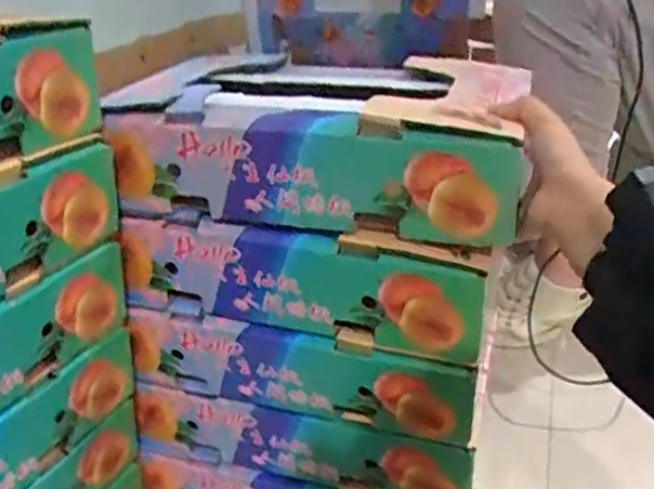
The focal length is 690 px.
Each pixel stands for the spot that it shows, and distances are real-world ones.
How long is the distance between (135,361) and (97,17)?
137.0cm

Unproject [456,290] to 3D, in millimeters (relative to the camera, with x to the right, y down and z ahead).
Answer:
(109, 39, 578)

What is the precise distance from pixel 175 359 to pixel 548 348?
68.1 centimetres

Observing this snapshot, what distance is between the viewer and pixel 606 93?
93.1 cm

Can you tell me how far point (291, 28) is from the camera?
164.1 cm

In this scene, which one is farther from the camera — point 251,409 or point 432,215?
point 251,409

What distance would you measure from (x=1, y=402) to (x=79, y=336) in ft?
0.29

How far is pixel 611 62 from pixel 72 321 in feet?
2.32

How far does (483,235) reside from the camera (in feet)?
1.87

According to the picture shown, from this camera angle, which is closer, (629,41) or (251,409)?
(251,409)

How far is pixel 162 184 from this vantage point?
628 mm

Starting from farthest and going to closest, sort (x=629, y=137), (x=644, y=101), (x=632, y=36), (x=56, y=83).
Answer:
1. (x=629, y=137)
2. (x=644, y=101)
3. (x=632, y=36)
4. (x=56, y=83)

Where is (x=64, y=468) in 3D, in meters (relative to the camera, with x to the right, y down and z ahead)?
(-0.253, 0.216, 0.660)

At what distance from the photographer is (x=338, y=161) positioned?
0.57 meters

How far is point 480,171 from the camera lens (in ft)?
1.77

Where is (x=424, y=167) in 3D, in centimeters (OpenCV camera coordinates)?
(7.8, -6.2, 54.7)

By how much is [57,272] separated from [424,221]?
1.022 ft

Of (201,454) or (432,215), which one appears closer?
(432,215)

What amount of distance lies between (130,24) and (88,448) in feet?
4.55

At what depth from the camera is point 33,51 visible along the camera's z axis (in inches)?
20.17

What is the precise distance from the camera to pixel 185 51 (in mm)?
1304

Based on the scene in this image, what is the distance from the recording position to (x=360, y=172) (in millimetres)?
571

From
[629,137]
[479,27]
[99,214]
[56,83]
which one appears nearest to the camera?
[56,83]
